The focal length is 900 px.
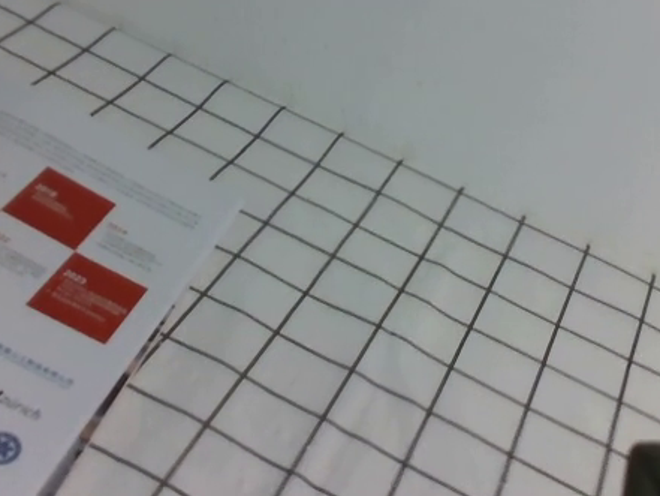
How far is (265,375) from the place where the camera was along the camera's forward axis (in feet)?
1.570

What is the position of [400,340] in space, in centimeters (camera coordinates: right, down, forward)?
(4.1, 5.4, 52.1)

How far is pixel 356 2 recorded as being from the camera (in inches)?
22.97

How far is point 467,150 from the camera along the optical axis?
621 millimetres

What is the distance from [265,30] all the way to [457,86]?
13.7cm

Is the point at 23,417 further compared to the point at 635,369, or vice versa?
the point at 635,369

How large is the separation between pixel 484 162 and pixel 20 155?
29.9cm

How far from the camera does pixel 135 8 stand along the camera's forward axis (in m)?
0.653

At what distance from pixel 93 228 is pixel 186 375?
0.351ft

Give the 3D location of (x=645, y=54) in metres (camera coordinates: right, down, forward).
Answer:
(0.181, -0.111, 0.528)

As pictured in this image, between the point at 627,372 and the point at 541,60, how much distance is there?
19.6 centimetres

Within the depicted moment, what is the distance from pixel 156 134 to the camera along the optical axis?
596 mm

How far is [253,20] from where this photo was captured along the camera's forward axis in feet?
2.039

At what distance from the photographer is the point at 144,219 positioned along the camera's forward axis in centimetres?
52.9

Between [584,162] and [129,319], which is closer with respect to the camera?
[129,319]

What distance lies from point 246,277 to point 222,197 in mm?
67

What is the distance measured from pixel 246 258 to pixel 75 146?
127mm

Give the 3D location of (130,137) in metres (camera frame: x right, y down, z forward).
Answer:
(-0.128, -0.071, 0.588)

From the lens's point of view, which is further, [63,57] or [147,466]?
[63,57]

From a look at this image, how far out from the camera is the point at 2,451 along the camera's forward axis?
40.2cm

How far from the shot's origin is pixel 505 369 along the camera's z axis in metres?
0.526
